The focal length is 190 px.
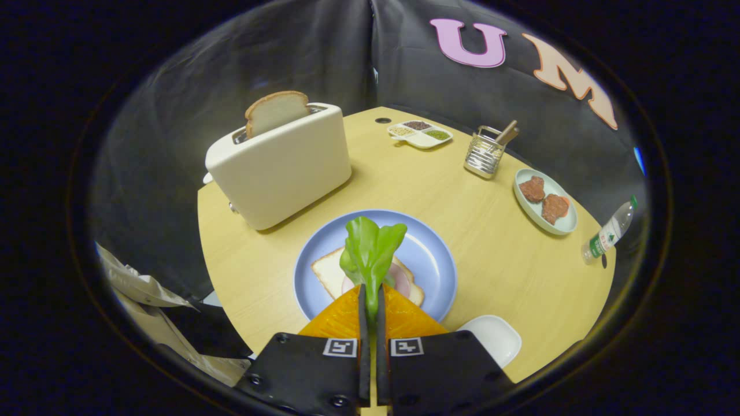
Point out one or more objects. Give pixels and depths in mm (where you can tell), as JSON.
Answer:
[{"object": "cream-coloured boxy toaster", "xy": [282, 167], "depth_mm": 223}, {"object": "bright green leafy greens", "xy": [370, 251], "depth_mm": 142}, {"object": "wire utensil holder", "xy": [485, 155]}, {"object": "round pale-blue plate", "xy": [430, 254], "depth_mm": 244}, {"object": "empty white rounded tray", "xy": [494, 338], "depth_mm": 160}, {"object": "clear plastic bottle", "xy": [607, 231]}]

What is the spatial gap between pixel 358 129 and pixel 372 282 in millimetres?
523

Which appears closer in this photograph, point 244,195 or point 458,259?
point 244,195

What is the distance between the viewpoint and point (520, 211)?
0.304m

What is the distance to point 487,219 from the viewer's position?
298 mm

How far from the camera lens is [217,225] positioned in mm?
292

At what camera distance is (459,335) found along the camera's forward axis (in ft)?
0.205

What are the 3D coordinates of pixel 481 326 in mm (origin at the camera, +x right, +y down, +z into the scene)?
(139, 167, 176)

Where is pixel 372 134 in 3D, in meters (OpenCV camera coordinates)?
(-0.009, -0.262, 0.490)

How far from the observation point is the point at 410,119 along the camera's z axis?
1.887ft

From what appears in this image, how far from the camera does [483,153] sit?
1.074 feet

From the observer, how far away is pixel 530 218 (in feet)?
0.962

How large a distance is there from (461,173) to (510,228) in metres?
0.171

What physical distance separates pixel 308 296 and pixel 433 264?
0.546ft

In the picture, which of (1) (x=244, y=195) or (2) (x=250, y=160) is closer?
(2) (x=250, y=160)

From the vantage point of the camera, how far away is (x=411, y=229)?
0.263m

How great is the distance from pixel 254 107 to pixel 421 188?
0.314 meters

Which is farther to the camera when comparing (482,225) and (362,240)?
(482,225)
